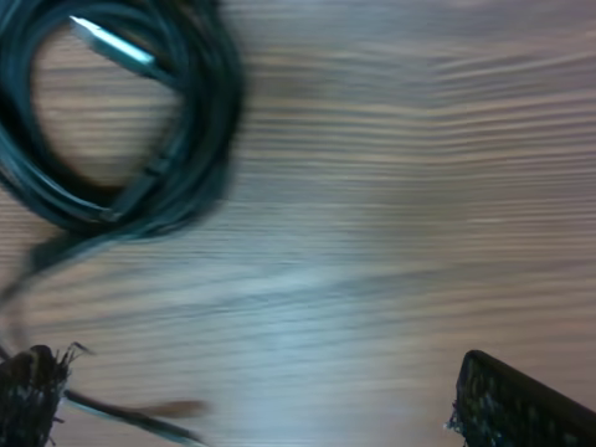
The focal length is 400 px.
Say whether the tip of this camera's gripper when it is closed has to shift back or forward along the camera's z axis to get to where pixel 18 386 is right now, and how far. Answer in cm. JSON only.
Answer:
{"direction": "back", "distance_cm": 2.1}

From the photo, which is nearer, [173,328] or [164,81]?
[164,81]

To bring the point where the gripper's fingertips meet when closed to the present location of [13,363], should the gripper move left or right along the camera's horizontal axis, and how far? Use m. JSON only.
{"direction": "left", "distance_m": 0.048}

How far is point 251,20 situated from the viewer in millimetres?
147

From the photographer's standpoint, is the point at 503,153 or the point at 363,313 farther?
the point at 363,313

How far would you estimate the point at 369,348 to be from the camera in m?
0.213

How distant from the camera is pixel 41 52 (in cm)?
14.6

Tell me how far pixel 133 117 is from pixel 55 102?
0.032 meters

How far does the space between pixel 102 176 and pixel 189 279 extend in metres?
0.062

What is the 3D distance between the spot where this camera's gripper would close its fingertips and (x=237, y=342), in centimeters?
11.8

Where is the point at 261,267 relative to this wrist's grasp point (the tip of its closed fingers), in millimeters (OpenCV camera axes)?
(-9, -14, 95)

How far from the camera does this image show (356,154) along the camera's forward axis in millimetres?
170

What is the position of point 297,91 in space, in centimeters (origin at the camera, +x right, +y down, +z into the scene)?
(0.0, -5.2, 15.8)

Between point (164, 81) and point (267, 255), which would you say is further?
point (267, 255)

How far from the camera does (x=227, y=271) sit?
189 mm

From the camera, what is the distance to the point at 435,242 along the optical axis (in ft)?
0.620

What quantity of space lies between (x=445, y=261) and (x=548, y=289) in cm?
5.4

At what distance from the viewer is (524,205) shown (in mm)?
184

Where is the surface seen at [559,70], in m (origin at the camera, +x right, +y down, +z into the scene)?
(0.099, -0.059, 0.161)

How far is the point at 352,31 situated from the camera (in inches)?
5.94

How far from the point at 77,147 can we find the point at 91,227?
0.035 meters

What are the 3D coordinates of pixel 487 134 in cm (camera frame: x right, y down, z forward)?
(7.7, -3.6, 17.0)

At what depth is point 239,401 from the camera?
0.224 metres

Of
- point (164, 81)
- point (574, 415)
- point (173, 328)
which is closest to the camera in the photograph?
point (574, 415)

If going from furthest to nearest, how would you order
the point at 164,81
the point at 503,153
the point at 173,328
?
the point at 173,328 → the point at 503,153 → the point at 164,81

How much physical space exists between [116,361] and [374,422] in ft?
0.489
